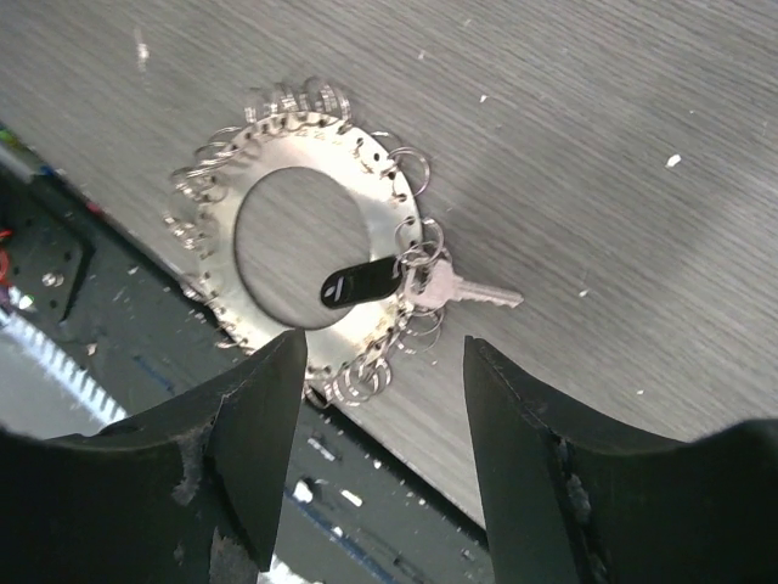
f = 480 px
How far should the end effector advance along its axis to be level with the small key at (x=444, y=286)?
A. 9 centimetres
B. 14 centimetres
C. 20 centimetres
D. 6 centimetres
D
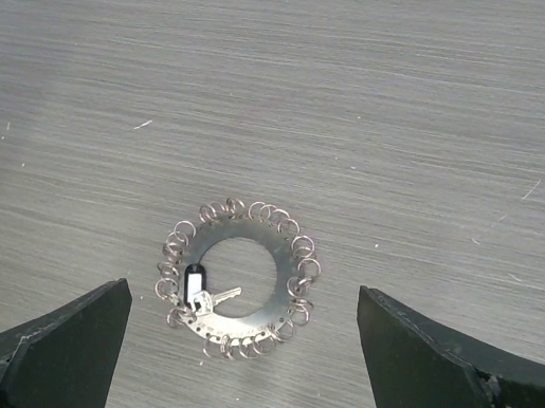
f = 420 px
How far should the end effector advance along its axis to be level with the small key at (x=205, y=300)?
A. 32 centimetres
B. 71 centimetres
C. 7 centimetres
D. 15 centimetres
D
